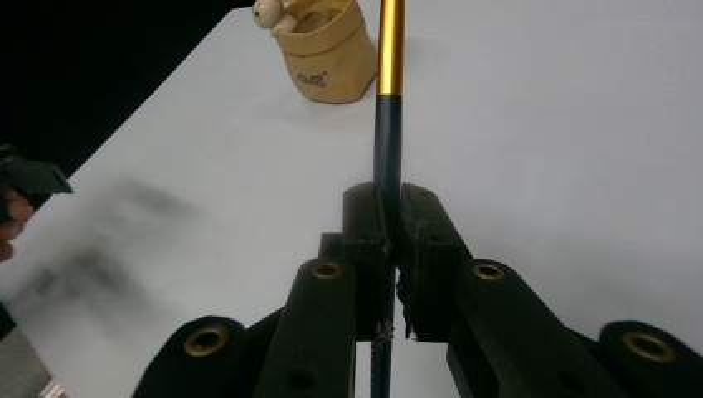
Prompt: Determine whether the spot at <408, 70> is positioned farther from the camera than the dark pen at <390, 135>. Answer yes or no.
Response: Yes

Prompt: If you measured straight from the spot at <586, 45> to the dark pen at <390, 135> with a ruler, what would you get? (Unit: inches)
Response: 10.3 in

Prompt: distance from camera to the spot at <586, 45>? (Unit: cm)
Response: 26.5 cm

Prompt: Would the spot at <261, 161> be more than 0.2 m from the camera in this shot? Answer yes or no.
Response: Yes

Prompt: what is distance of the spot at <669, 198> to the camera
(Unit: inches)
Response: 7.3 in

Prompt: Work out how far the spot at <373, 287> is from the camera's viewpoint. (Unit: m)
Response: 0.074 m

